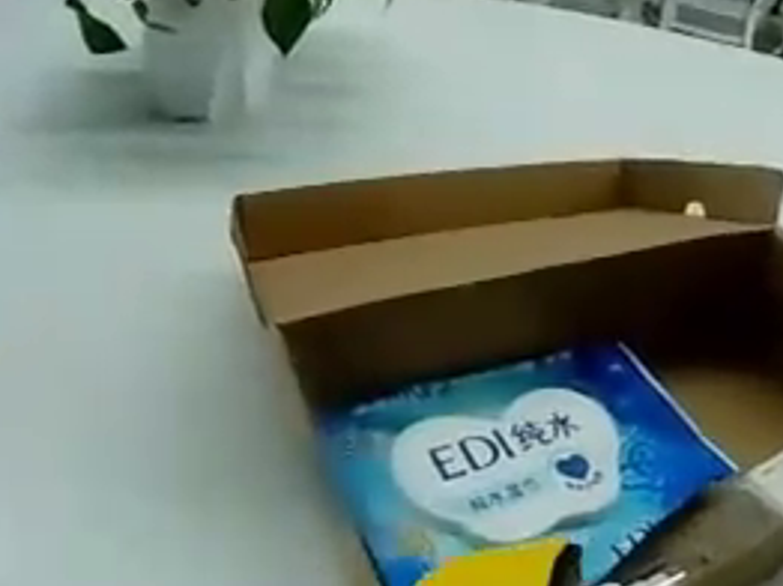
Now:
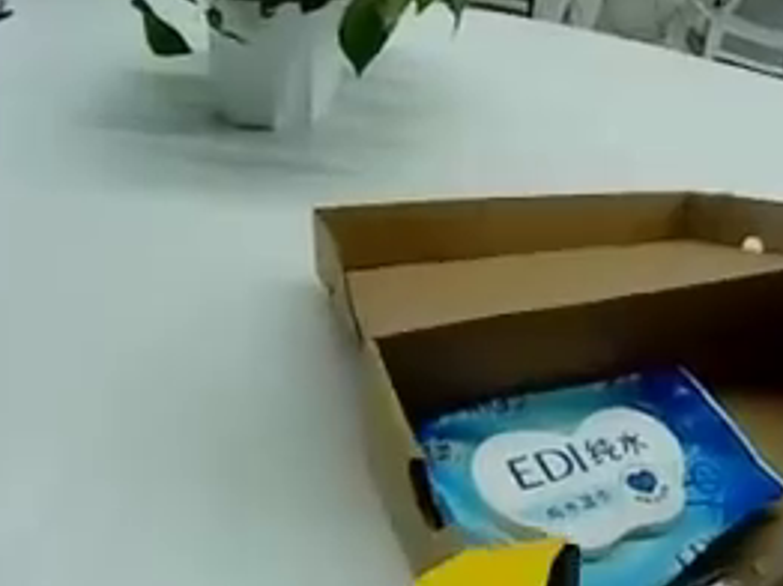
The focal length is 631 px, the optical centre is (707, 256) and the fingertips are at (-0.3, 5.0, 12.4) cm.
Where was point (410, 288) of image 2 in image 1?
[324, 272]
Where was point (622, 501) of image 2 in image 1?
[552, 488]
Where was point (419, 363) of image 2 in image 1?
[338, 350]
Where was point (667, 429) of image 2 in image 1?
[603, 409]
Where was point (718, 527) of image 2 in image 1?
[658, 513]
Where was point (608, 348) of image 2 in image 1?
[538, 325]
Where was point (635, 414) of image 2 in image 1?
[567, 394]
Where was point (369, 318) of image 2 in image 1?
[274, 305]
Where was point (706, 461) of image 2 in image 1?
[645, 442]
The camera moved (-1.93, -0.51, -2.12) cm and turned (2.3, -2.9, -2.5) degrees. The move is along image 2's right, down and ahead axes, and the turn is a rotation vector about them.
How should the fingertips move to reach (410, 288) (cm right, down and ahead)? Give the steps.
Match in image 1: (324, 272)
Lens distortion: too large to triangulate
Depth ≈ 30.3 cm
Right of the camera ≈ -15.5 cm
Down from the camera ≈ 1.7 cm
Offset = (right, down, depth) - fingertips = (-15.5, 1.7, 30.3) - (-0.3, 5.0, 12.4) = (-15.2, -3.3, 17.9) cm
Between the fingers? no
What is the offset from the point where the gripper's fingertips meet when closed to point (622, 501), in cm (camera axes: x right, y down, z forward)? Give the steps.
Match in image 1: (552, 488)
Lens distortion: too large to triangulate
Depth ≈ 27.2 cm
Right of the camera ≈ -3.9 cm
Down from the camera ≈ 11.2 cm
Offset = (right, down, depth) - fingertips = (-3.9, 11.2, 27.2) - (-0.3, 5.0, 12.4) = (-3.6, 6.2, 14.8) cm
Between the fingers? no
